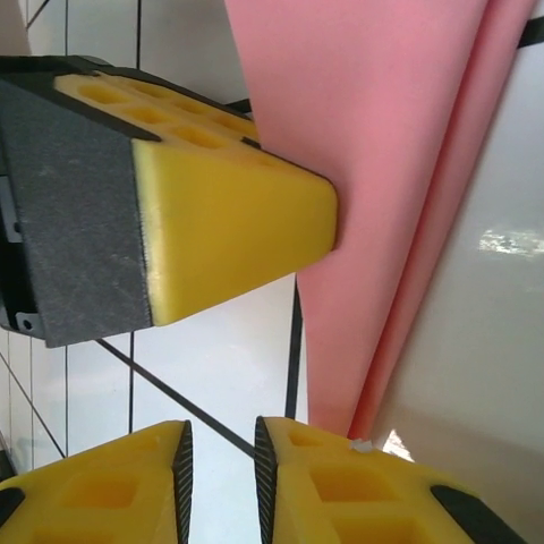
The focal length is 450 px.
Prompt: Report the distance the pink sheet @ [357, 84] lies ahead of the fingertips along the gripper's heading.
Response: 2.3 cm

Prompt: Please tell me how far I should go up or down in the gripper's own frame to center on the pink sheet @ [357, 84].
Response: Up: 6.7 cm

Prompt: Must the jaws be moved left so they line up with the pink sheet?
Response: No

